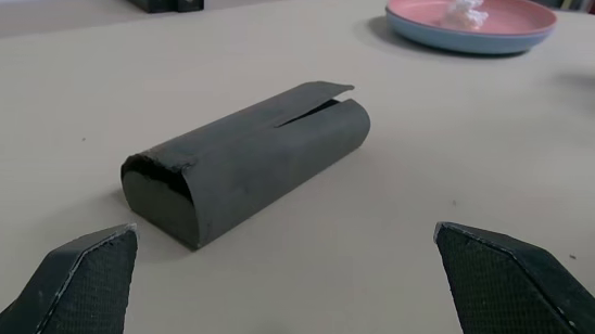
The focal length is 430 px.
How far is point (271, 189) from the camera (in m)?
0.228
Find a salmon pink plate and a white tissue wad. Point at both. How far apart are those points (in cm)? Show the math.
Salmon pink plate: pixel (519, 23), depth ≈ 52.3 cm
White tissue wad: pixel (460, 15), depth ≈ 48.3 cm
Gap in the image plane ≈ 9.4 cm
Depth gap = 52.3 − 48.3 = 4.0 cm
Distance = √(gap in the image plane² + depth gap²) = √(9.4² + 4.0²) = 10.2 cm
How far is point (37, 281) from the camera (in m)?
0.068
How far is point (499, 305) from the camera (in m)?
0.075
